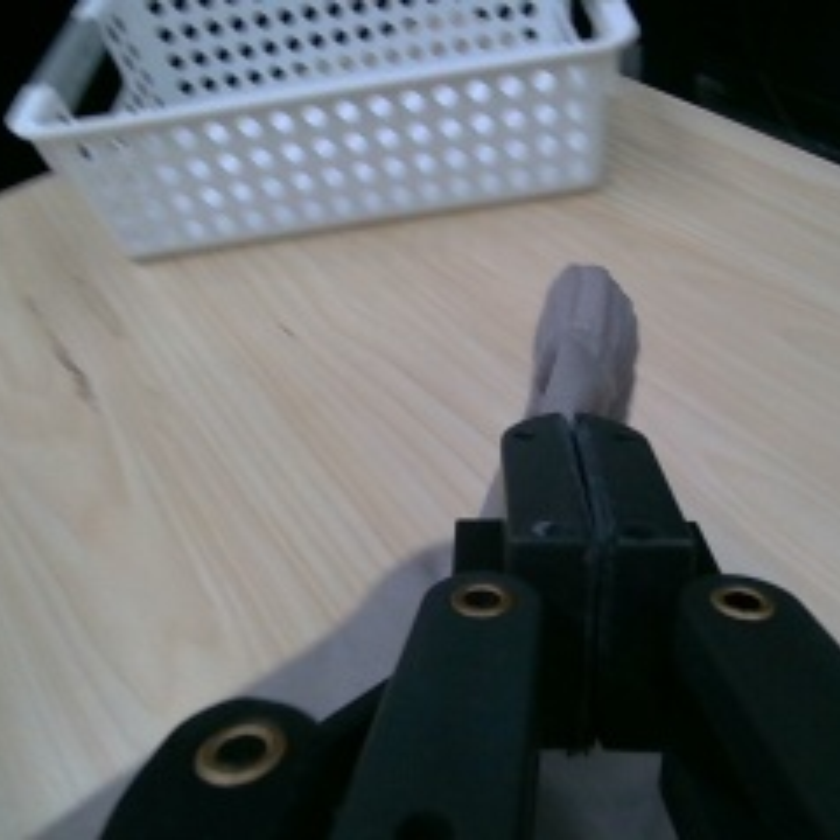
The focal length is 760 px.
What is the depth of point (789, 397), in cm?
27.4
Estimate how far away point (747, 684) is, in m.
0.061
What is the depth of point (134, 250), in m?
0.363
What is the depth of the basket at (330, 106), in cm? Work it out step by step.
Actual span ~ 25.2 cm
Opposite edges: (8, 129), (603, 129)
Span in the image = 603 - 8 = 595 px
Distance from the camera = focal length * actual span / span in the image = 760 * 25.2 / 595 = 32.2 cm
